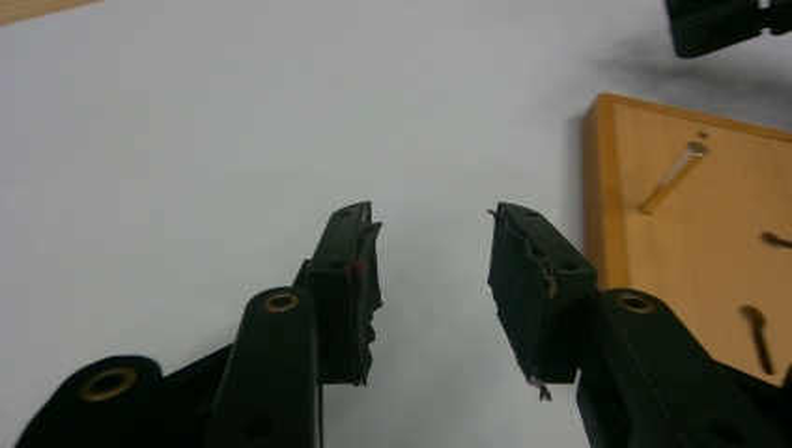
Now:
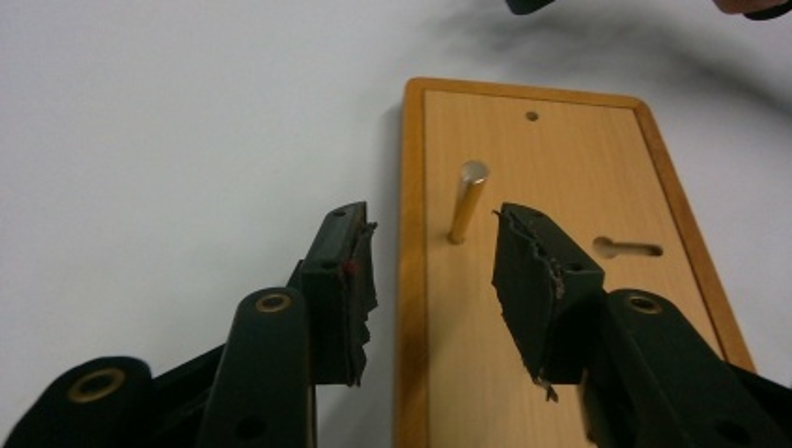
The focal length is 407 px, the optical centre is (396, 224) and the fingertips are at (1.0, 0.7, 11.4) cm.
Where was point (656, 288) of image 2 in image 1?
out of view
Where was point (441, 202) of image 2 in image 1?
[632, 182]
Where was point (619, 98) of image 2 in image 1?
[777, 132]
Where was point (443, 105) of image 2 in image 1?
[629, 116]
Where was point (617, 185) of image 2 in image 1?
[779, 197]
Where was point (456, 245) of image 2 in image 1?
[648, 215]
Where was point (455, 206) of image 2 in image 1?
[655, 182]
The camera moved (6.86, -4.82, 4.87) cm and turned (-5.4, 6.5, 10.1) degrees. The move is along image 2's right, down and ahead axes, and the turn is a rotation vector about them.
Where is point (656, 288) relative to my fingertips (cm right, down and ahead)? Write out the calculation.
Match in image 1: out of view, so can't triangulate
Depth by eye ≈ 14.7 cm
Right of the camera = (x - centre x) * depth / focal length = (656 - 396) * 14.7 / 407 = 9.4 cm
Down from the camera = (y - centre y) * depth / focal length = (288 - 224) * 14.7 / 407 = 2.3 cm
From the fingertips = (right, down, depth) - fingertips = (9.4, 2.3, 14.7) - (1.0, 0.7, 11.4) = (8.4, 1.6, 3.3) cm
Between the fingers? no
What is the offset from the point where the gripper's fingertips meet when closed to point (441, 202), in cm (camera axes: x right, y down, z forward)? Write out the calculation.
Match in image 1: (632, 182)
Lens distortion: small
With the camera's turn undone = (632, 182) rotated by (5.4, -6.5, -10.1) degrees = (564, 111)
Parallax in x = 564 - 441 = 123 px
Pixels from centre = 564 - 396 = 168 px
Depth = (focal length * move right - pixels from centre * move ahead) / parallax = (407 * 6.86 - 168 * 4.87) / 123 = (2792.02 - 818.16) / 123 = 1973.86 / 123 = 16.0 cm
Right of the camera = (x - centre x) * depth / focal length = (441 - 396) * 16.0 / 407 = 1.8 cm
Down from the camera = (y - centre y) * depth / focal length = (202 - 224) * 16.0 / 407 = -0.9 cm
From the fingertips = (right, down, depth) - fingertips = (1.8, -0.9, 16.0) - (1.0, 0.7, 11.4) = (0.8, -1.6, 4.6) cm
Between the fingers? no
